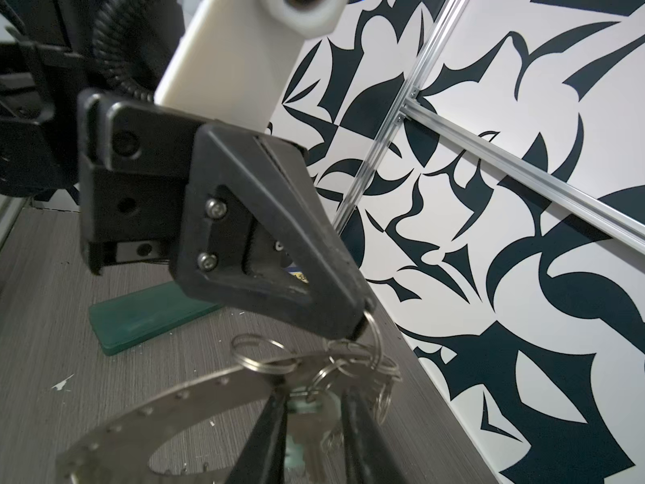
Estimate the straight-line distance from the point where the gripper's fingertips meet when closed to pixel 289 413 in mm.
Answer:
12

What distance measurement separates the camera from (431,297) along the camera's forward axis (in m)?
0.638

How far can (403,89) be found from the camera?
2.311ft

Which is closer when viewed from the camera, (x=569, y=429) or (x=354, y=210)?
(x=569, y=429)

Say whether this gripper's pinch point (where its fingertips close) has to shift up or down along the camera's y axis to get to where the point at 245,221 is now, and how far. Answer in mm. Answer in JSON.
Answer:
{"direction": "up", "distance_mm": 59}

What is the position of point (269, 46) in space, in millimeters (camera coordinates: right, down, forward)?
(-21, -72, 107)

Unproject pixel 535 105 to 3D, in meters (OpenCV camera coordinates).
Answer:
(0.384, -0.230, 0.499)

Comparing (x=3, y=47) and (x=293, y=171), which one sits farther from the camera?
(x=3, y=47)

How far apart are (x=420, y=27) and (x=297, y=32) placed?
0.694 meters

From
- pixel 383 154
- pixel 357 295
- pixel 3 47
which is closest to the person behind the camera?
pixel 357 295

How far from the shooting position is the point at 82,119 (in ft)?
0.278

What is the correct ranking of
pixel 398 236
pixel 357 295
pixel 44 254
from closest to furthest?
1. pixel 357 295
2. pixel 44 254
3. pixel 398 236

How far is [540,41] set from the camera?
49.8 centimetres

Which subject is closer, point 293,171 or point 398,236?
point 293,171

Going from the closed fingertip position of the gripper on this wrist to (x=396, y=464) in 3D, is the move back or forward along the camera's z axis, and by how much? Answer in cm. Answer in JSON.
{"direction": "back", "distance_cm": 2.9}

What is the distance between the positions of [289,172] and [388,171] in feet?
2.336

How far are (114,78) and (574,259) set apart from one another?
1.979ft

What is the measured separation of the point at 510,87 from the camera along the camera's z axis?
0.532 meters

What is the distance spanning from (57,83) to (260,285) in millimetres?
148

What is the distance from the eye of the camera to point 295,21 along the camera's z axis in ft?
0.312

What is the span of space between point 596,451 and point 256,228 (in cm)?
60.5

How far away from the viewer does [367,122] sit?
2.398ft

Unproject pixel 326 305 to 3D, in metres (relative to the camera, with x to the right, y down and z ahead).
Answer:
(0.001, 0.018, 0.082)

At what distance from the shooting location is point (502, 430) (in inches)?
19.70

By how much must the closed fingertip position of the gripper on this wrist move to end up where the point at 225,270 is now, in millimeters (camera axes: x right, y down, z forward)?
(-38, -40, 18)

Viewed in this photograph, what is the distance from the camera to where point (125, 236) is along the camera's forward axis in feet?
0.336

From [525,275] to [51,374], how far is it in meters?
0.720
